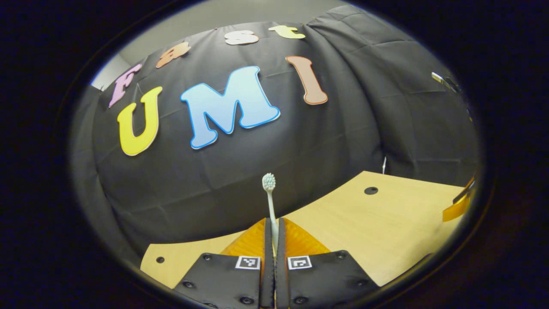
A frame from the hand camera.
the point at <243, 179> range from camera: 529mm.
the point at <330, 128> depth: 615mm.
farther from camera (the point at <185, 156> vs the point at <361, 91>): The point at <361, 91>.
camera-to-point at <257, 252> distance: 73mm.
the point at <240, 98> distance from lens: 528mm.
